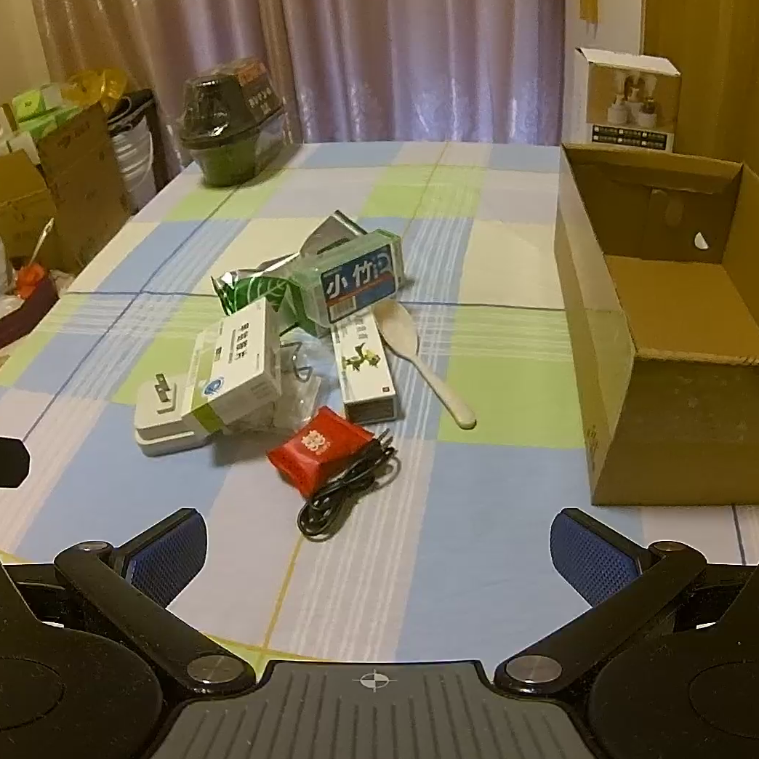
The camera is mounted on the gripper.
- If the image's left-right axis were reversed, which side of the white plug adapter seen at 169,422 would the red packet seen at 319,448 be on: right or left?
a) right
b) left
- b
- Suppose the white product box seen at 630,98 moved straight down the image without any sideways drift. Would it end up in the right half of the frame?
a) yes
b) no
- a
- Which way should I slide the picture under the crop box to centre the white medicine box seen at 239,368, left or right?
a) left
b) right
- b
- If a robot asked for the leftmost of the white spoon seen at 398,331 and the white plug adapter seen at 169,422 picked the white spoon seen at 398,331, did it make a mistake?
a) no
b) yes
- b
